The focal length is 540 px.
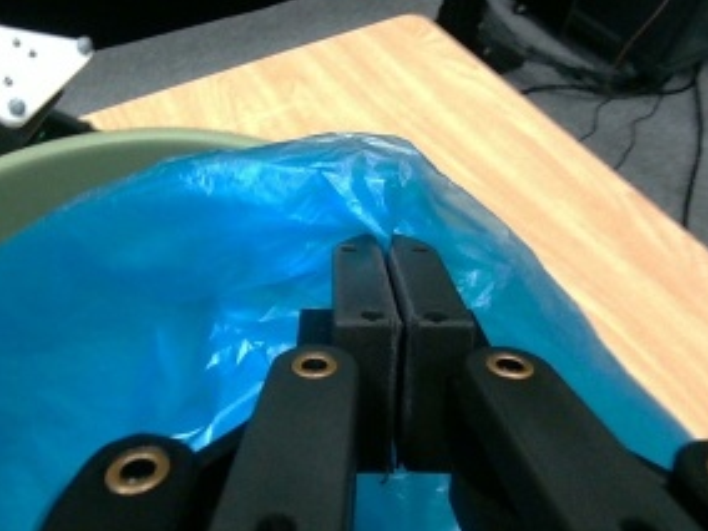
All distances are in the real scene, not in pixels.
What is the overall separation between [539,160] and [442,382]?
1.472ft

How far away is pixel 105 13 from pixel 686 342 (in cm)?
134.2

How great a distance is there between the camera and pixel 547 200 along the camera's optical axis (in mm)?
460

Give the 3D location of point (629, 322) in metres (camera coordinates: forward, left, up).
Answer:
(0.395, -0.195, -0.041)

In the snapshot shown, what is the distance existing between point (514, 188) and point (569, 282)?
0.321 ft

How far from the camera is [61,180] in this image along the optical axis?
0.633 feet

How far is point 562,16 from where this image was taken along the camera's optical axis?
1514 millimetres

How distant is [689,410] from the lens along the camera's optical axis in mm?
361

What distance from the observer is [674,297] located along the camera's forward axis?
1.346 ft

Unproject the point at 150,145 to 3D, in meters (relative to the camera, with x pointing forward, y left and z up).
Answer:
(0.194, 0.074, 0.044)

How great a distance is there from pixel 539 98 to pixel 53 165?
4.994 feet

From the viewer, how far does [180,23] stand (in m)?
1.356

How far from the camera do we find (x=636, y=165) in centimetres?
137.6

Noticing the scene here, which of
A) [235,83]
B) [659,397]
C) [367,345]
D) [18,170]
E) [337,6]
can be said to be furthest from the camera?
[337,6]

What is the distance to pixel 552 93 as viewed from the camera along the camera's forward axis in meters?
1.531

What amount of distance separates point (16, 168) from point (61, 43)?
3.40 inches

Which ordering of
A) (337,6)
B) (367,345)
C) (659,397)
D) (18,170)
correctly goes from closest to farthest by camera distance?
1. (367,345)
2. (18,170)
3. (659,397)
4. (337,6)

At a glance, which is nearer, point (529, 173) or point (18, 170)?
point (18, 170)

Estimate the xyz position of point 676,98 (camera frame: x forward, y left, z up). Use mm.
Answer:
(1542, -898, 466)

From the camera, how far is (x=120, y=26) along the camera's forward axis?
1.276m

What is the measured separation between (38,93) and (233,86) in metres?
0.321

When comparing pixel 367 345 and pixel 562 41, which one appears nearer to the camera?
pixel 367 345

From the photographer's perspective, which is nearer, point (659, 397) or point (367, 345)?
point (367, 345)
